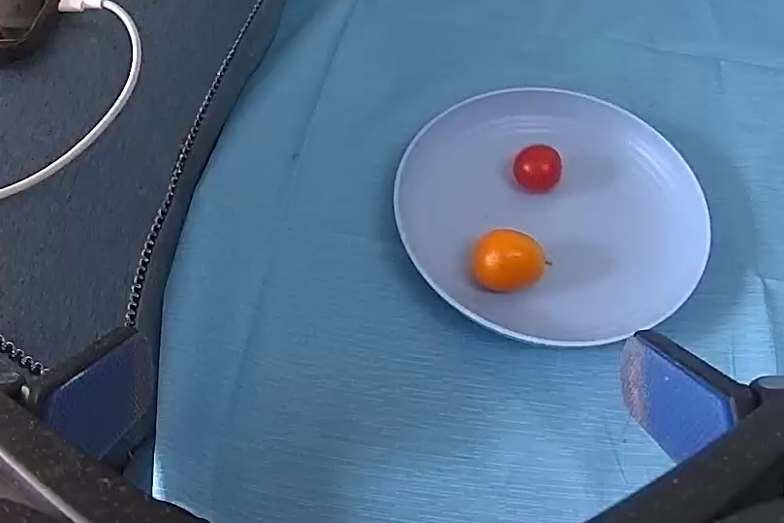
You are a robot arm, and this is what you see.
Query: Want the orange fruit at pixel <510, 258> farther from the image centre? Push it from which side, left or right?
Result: Left
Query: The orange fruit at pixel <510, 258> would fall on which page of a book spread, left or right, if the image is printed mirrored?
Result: Left
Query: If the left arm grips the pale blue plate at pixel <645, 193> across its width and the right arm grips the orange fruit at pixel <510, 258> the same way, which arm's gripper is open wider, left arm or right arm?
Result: Left arm
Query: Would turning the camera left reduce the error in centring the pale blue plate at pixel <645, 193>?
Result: No
